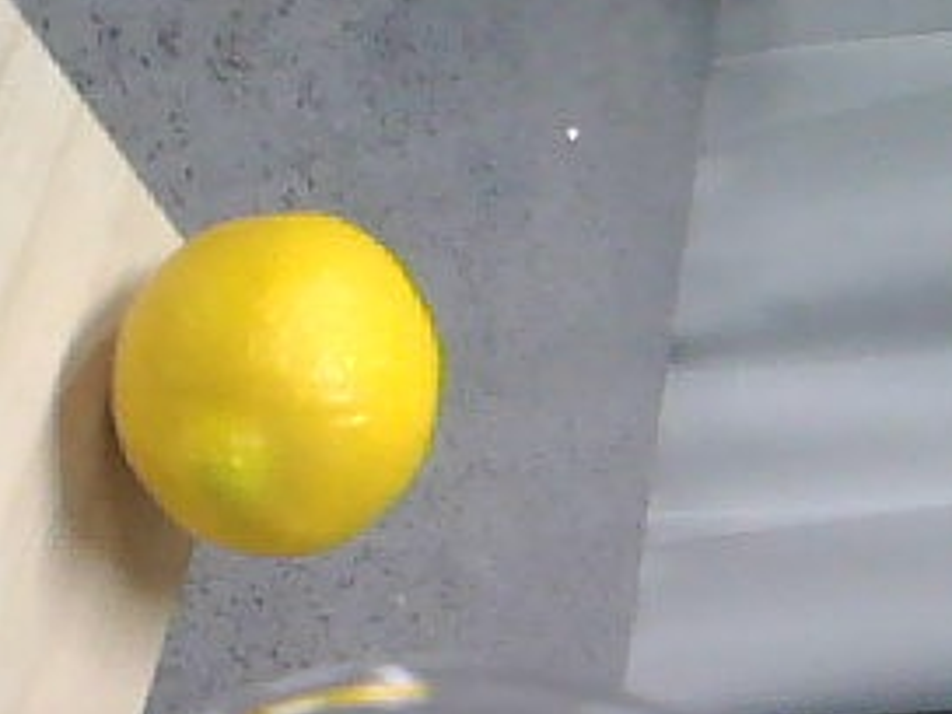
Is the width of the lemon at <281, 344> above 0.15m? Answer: nope
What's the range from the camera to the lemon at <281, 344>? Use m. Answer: 0.318m
